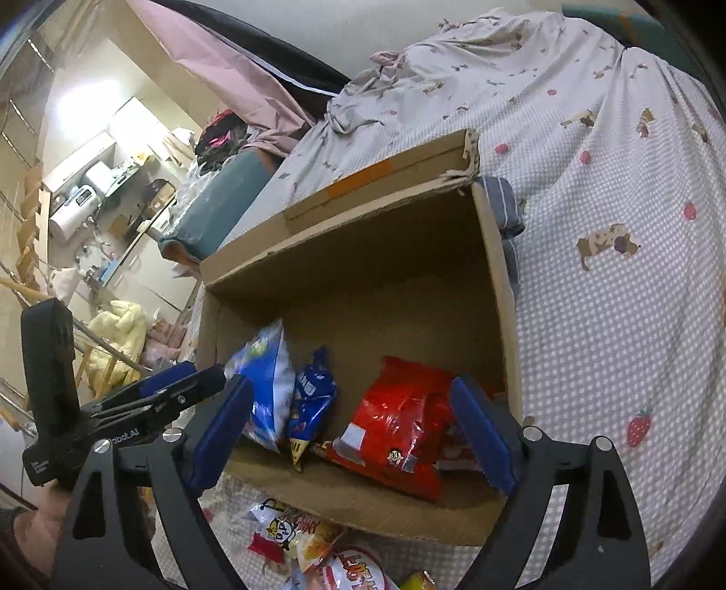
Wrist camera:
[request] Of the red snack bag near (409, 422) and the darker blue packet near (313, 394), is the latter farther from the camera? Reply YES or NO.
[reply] YES
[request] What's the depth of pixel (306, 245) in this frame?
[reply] 19.9 centimeters
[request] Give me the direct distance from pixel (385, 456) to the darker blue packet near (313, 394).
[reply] 10.1 centimeters
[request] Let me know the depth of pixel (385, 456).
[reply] 15.1 centimeters
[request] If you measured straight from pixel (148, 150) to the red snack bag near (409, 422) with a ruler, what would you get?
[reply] 332.7 centimeters
